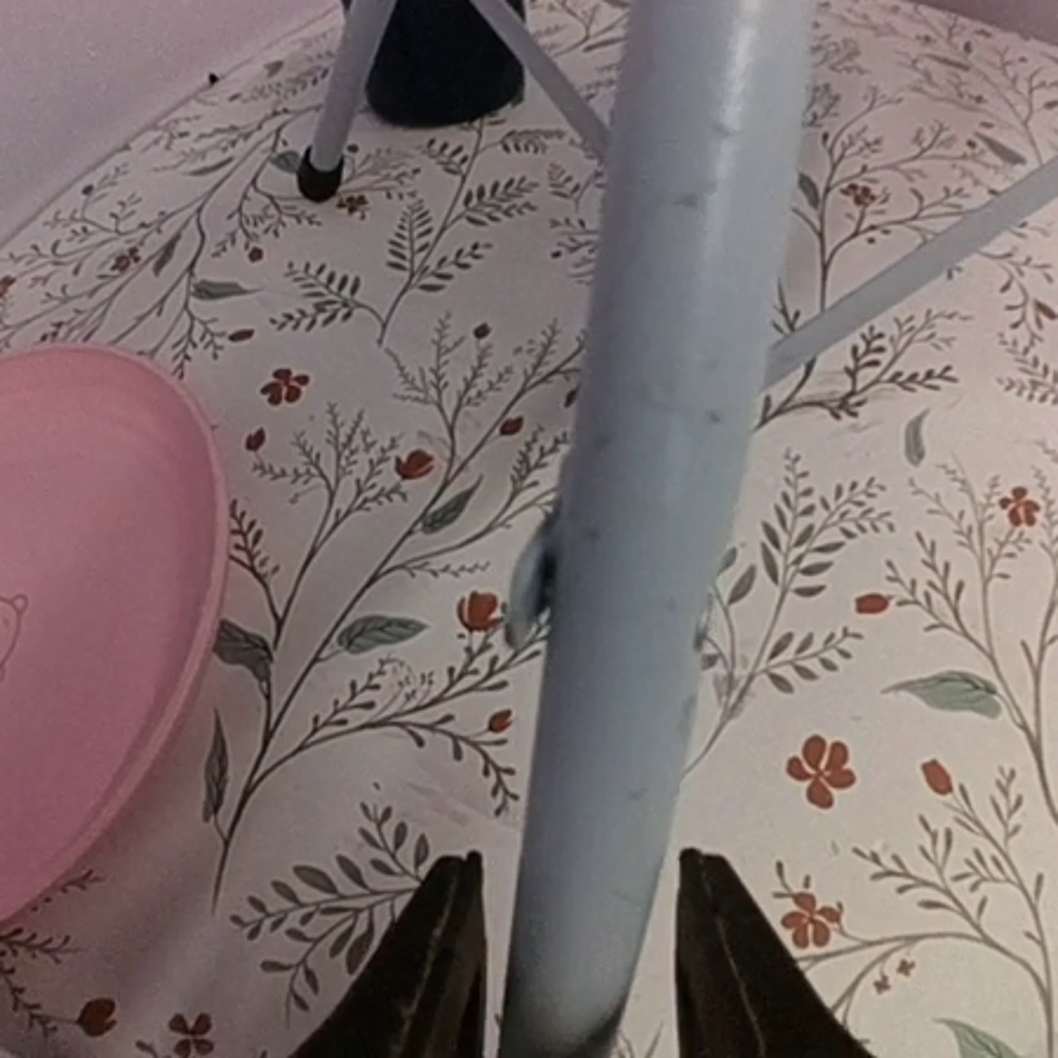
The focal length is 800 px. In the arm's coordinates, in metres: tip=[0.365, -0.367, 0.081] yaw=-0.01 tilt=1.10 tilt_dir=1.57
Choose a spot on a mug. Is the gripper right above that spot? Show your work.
Mug: pixel (433, 24)
Spot straight below the gripper: (581, 888)
Offset right in the image ~ -0.063 m
Offset up in the image ~ 0.333 m
Image right, in the arm's axes = (cos(yaw), sin(yaw)) = (cos(-0.01), sin(-0.01)) = (1.000, -0.010)
Image up, in the arm's axes = (-sin(yaw), cos(yaw)) = (0.010, 1.000)
Move = offset right * image right + offset up * image up = -0.063 * (1.000, -0.010) + 0.333 * (0.010, 1.000) = (-0.060, 0.334) m
Target = tip + move = (0.365, -0.367) + (-0.060, 0.334) = (0.305, -0.033) m
Length of the move = sqrt((-0.060)**2 + 0.334**2) = 0.339 m
Lined up (within 0.02 m)? 0.339 >= 0.02, so no
